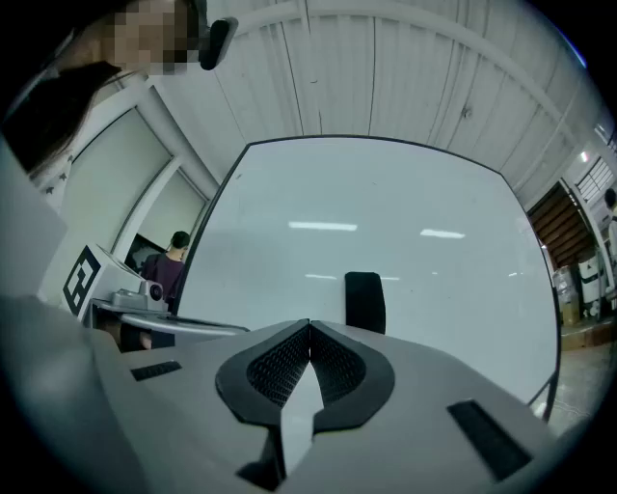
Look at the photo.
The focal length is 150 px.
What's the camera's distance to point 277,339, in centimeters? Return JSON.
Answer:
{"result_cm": 7.4}
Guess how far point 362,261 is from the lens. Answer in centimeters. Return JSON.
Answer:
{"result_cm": 24.4}
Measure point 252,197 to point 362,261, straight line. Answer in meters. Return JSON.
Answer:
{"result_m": 0.318}
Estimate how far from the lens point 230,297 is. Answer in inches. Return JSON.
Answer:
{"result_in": 10.4}
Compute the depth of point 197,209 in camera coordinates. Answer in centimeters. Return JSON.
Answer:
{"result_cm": 126.5}
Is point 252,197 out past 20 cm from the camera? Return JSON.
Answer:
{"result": true}
